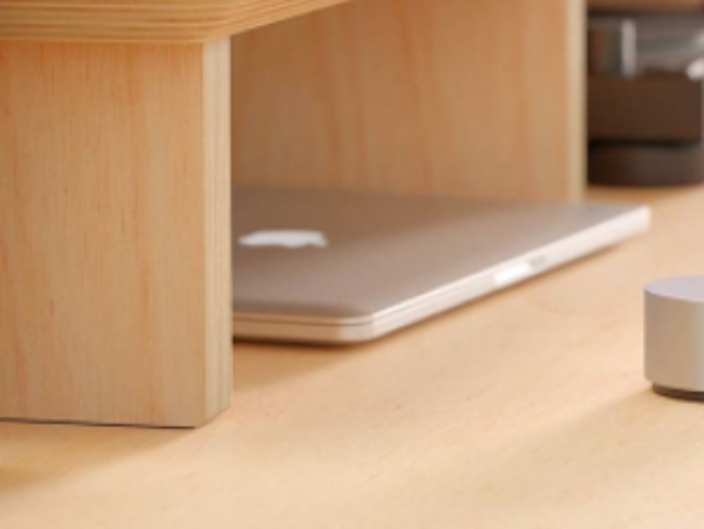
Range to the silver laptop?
1.32 m
